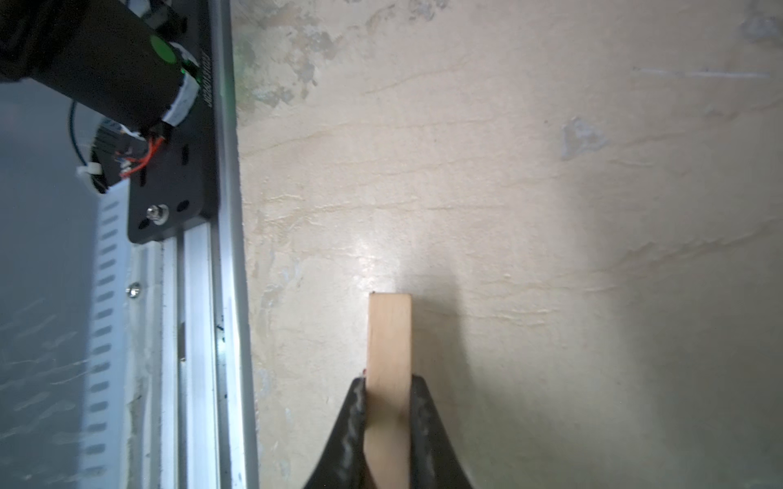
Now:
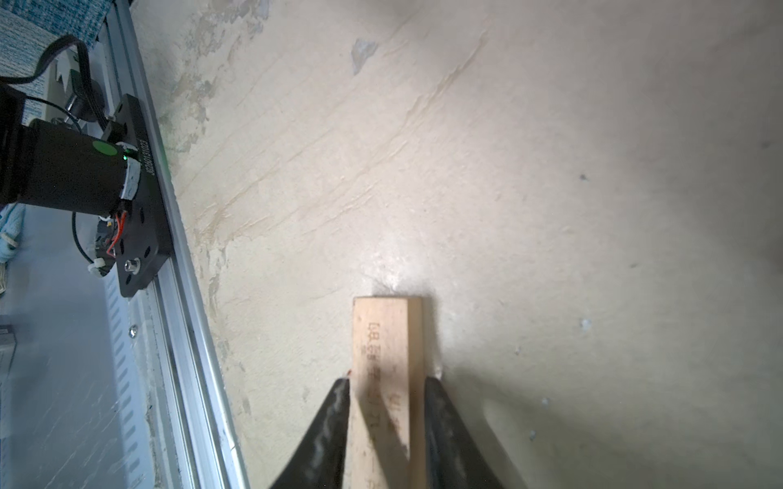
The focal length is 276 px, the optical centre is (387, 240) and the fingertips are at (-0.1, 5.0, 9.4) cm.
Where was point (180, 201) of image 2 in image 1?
[243, 162]
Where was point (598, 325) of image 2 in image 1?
out of view
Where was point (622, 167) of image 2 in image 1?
out of view
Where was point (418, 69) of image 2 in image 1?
[659, 208]
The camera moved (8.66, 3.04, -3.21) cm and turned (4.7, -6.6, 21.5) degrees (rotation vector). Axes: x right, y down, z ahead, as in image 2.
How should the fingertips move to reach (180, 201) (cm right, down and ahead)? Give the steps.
Match in image 1: (243, 162)
Lens distortion: small
With the camera's turn undone = (243, 162) rotated by (-4.7, 6.6, -21.5) degrees = (269, 237)
Shift in x = 269 − 180 = 89 px
Pixels from centre = 269 − 387 = -118 px
Depth = (focal length × move right − pixels from centre × move ahead) / shift = (276 × 8.66 − (-118) × (-3.21)) / 89 = (2390.16 − 378.78) / 89 = 2011.38 / 89 = 22.6 cm
Right of the camera ≈ -17.0 cm
Down from the camera ≈ -3.0 cm
From the fingertips = (right, down, depth) − fingertips = (-17.0, -3.0, 22.6) − (-0.1, 5.0, 9.4) = (-16.9, -8.0, 13.2) cm
Is that point where the fingertips would close? no
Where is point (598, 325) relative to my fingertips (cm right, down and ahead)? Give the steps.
Match in image 1: out of view, so can't triangulate
Depth by eye ≈ 8.2 cm
Right of the camera = (x − centre x) × depth / focal length = (598 − 387) × 8.2 / 276 = 6.3 cm
Down from the camera = (y − centre y) × depth / focal length = (325 − 240) × 8.2 / 276 = 2.5 cm
From the fingertips = (right, down, depth) − fingertips = (6.3, 2.5, 8.2) − (-0.1, 5.0, 9.4) = (6.4, -2.5, -1.2) cm
Is that point where the fingertips would close? no
